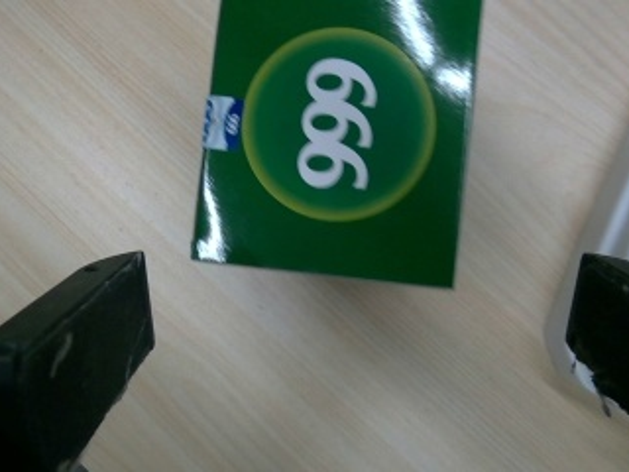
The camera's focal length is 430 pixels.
- camera distance difference the spot at pixel <494, 176> vs the spot at pixel <244, 71> (cm): 6.9
- camera depth of the spot at pixel <555, 24> (cm): 19.0
- camera depth of the spot at pixel <256, 150> (cm): 12.2
- the spot at pixel <531, 113> distance from lens (cm): 19.1
- distance between the spot at pixel <555, 24> and the spot at pixel <531, 113> (cm): 4.1
- the spot at pixel <252, 242> distance from lens (cm): 12.1
